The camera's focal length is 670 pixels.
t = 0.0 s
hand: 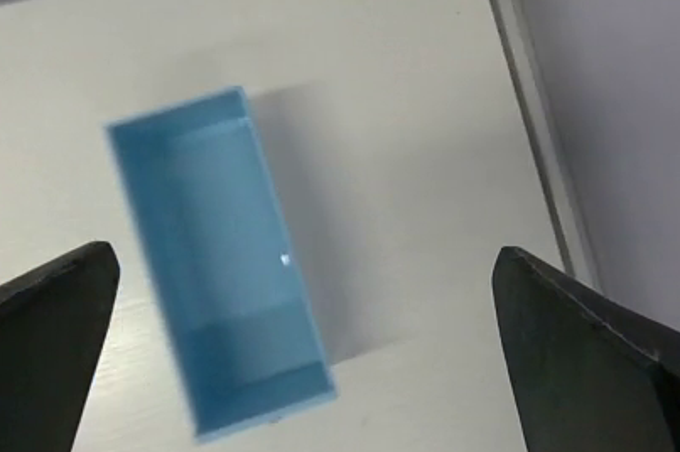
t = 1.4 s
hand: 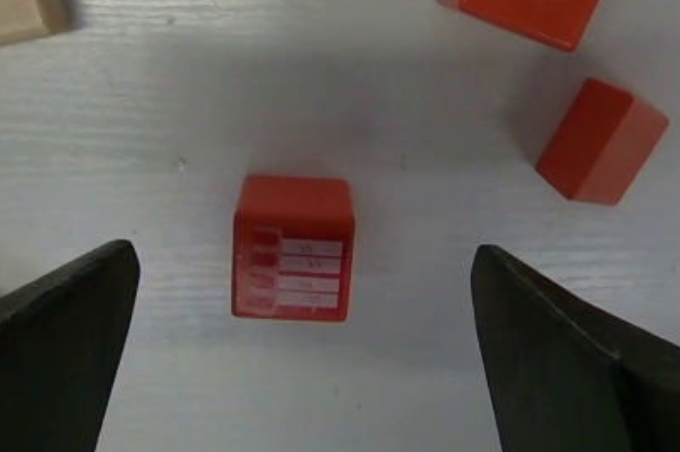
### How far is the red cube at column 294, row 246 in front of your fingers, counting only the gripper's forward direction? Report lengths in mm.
10 mm

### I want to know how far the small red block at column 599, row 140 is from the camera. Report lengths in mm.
164 mm

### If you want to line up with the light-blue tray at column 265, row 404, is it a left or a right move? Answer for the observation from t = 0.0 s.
left

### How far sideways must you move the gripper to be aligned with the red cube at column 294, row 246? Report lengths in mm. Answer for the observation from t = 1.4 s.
2 mm left

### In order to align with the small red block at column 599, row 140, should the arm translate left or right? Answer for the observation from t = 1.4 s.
right

